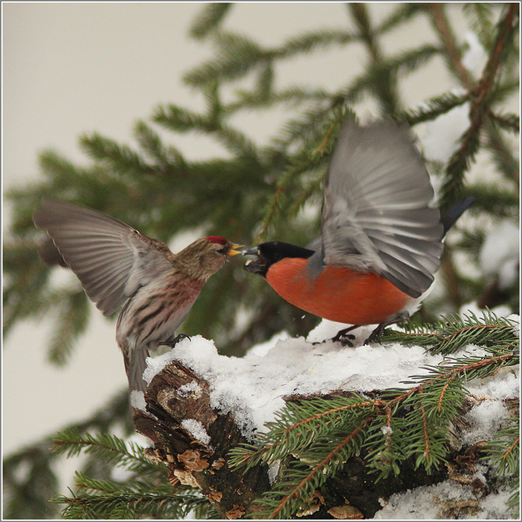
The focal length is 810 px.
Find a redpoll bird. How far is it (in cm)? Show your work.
Location: (133, 275)
Edge pixels: (42, 205), (185, 317)
Span in pixels = √((185 − 42)² + (317 − 205)²) = 182 px
True span ≈ 12.0 cm
Distance = focal length × true span ÷ span in pixels = 810 × 12.0 ÷ 182 = 53.4 cm
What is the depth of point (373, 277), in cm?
51.0
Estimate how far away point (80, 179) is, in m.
0.703
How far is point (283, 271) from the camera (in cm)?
51.9
